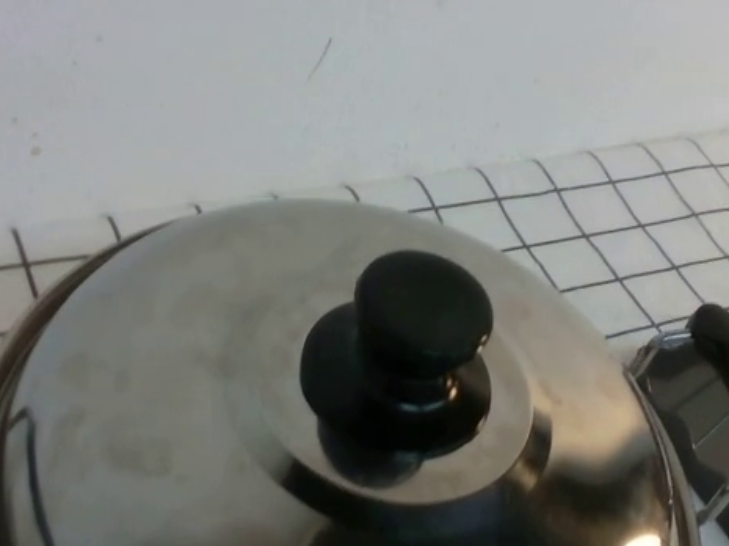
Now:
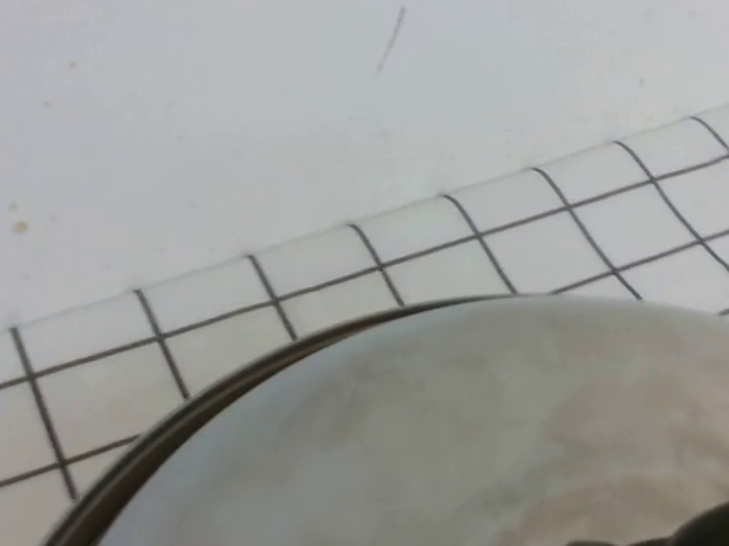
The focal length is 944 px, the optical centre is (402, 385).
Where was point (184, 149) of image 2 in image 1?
[165, 115]
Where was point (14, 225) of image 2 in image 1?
[32, 148]
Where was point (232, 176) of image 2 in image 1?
[195, 141]
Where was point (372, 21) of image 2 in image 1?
[310, 48]
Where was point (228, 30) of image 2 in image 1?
[211, 38]
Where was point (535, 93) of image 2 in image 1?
[418, 119]
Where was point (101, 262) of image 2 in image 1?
[90, 188]
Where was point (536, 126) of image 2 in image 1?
[417, 144]
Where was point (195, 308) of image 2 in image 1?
hidden
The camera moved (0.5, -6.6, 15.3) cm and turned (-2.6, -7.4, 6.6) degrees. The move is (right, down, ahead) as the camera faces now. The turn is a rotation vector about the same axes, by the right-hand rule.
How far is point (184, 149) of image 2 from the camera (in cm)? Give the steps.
Same point in image 1: (165, 115)
Lens distortion: small
With the camera's turn undone = (165, 115) rotated by (2.6, 7.4, -6.6) degrees = (257, 98)
Disparity in x = 257 − 184 = 73 px
Pixels from centre = 257 − 402 = -145 px
Depth = (focal length × move right − pixels from centre × move ahead) / disparity = (944 × 0.5 − (-145) × 15.3) / 73 = (472 − (-2218.5)) / 73 = 2690.5 / 73 = 36.9 cm
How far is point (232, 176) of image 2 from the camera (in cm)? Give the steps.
Same point in image 1: (195, 141)
Lens distortion: small
With the camera's turn undone = (195, 141) rotated by (2.6, 7.4, -6.6) degrees = (289, 119)
Disparity in x = 289 − 232 = 57 px
Pixels from centre = 289 − 402 = -113 px
Depth = (focal length × move right − pixels from centre × move ahead) / disparity = (944 × 0.5 − (-113) × 15.3) / 57 = (472 − (-1728.9)) / 57 = 2200.9 / 57 = 38.6 cm
